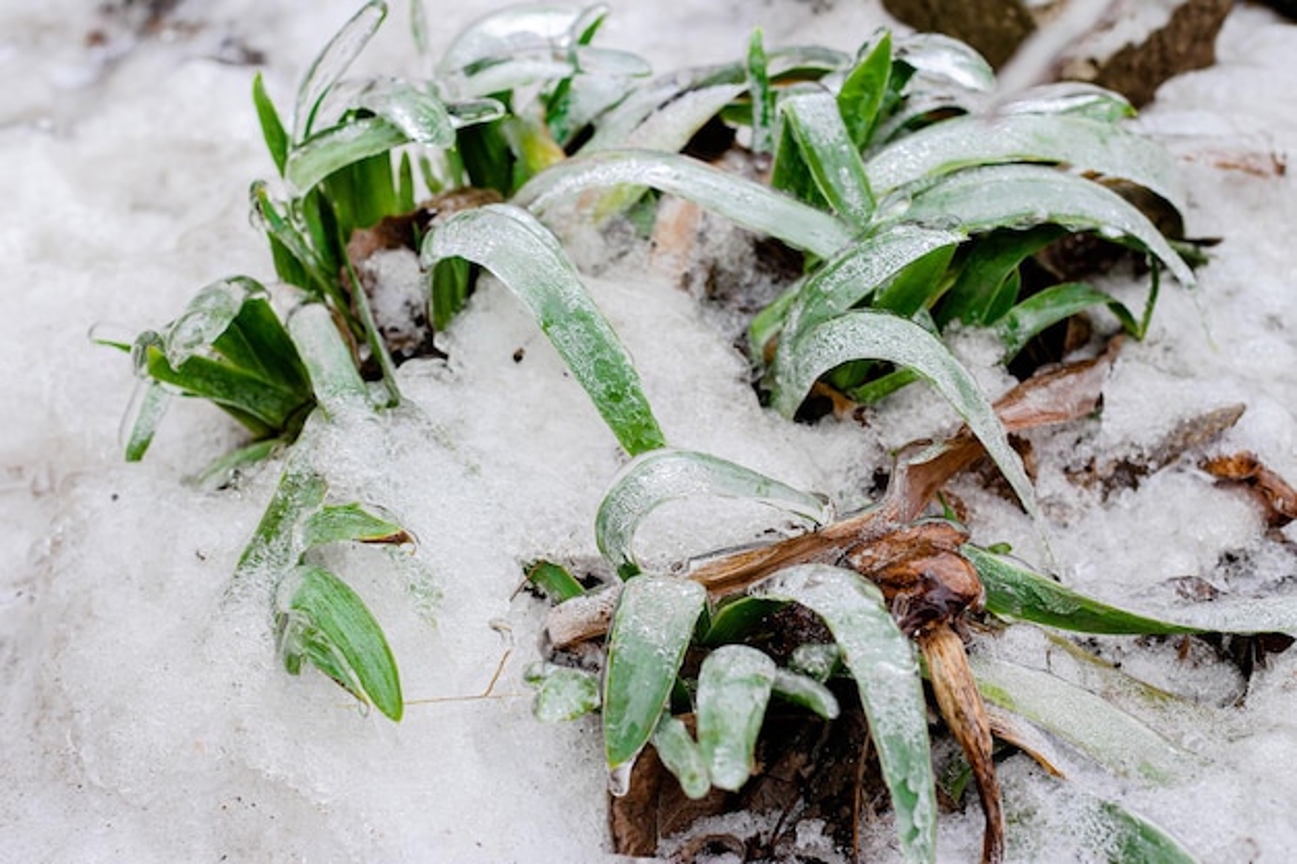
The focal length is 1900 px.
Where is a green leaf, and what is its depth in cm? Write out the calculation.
Location: (697, 191)
Edge pixels: (539, 175), (850, 233)
Size in pixels = √((850 − 539)² + (233 − 175)²) = 316 px
Real size ≈ 11.7 cm
Distance from the camera = focal length × real size ÷ size in pixels = 1900 × 11.7 ÷ 316 = 70.3 cm
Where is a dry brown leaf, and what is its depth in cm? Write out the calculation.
Location: (1258, 483)
Edge pixels: (1217, 456), (1295, 510)
Size in pixels = √((1295 − 1217)² + (510 − 456)²) = 95 px
Real size ≈ 3.6 cm
Distance from the camera = focal length × real size ÷ size in pixels = 1900 × 3.6 ÷ 95 = 72.0 cm
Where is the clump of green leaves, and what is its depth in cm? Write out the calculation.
Location: (910, 202)
Edge pixels: (519, 202), (1177, 202)
Size in pixels = 1177 − 519 = 658 px
Real size ≈ 25.0 cm
Distance from the camera = focal length × real size ÷ size in pixels = 1900 × 25.0 ÷ 658 = 72.2 cm
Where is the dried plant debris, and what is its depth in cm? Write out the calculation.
Location: (1161, 452)
Edge pixels: (1082, 485), (1242, 415)
Size in pixels = √((1242 − 1082)² + (485 − 415)²) = 175 px
Real size ≈ 6.7 cm
Distance from the camera = focal length × real size ÷ size in pixels = 1900 × 6.7 ÷ 175 = 72.7 cm
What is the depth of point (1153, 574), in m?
0.690
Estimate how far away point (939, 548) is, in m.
0.616
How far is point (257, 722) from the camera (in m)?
0.635
